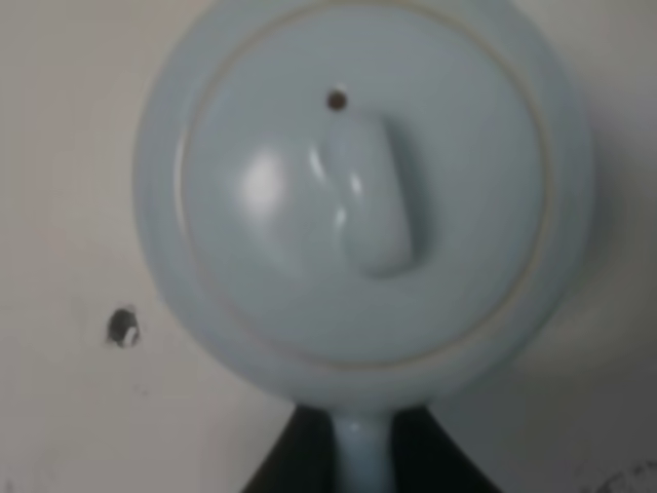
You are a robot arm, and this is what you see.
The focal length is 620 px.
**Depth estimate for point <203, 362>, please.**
~17.2 centimeters

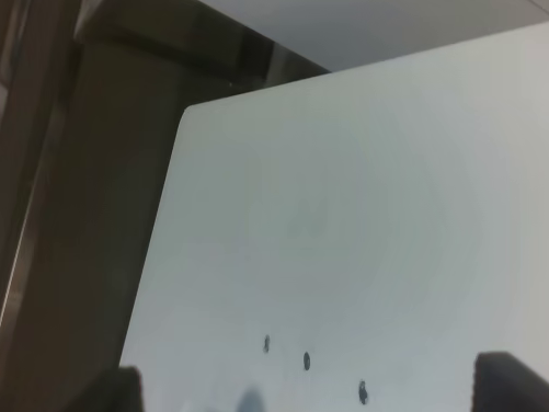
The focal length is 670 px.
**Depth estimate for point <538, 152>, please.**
~27.9 centimeters

